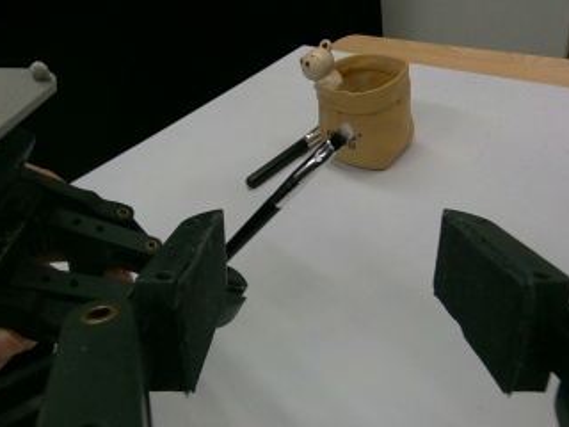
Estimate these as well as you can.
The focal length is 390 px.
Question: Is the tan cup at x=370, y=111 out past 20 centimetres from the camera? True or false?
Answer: True

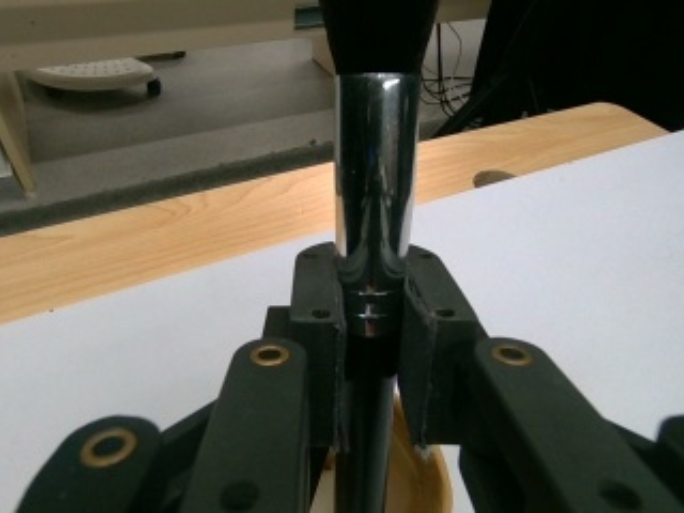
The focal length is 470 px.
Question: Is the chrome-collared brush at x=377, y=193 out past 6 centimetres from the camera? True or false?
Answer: True

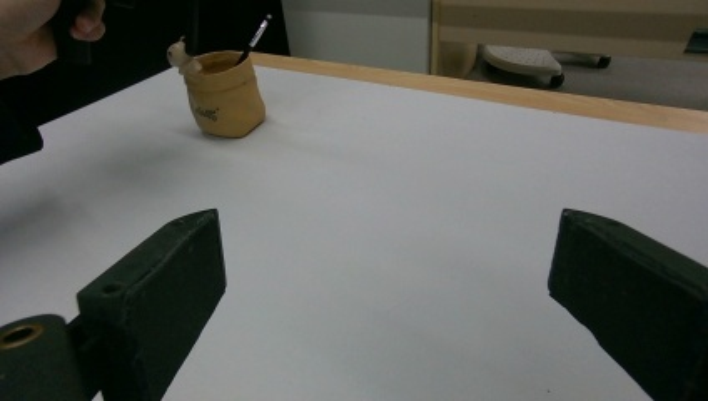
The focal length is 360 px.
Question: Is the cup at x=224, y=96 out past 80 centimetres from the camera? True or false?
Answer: False

